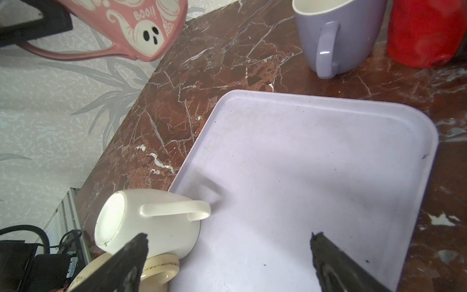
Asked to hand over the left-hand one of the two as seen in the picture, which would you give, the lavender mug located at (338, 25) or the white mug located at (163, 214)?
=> the white mug
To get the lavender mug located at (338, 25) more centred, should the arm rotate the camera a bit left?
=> no
